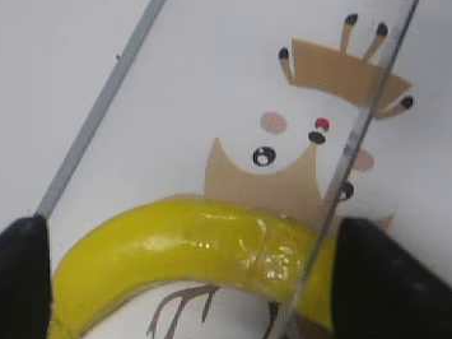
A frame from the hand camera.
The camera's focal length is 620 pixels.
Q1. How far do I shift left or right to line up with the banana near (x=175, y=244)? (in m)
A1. left: 0.004 m

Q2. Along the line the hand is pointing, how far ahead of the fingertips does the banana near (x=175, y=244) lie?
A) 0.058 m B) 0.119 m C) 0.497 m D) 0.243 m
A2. B

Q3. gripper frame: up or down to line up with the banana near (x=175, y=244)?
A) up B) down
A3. B

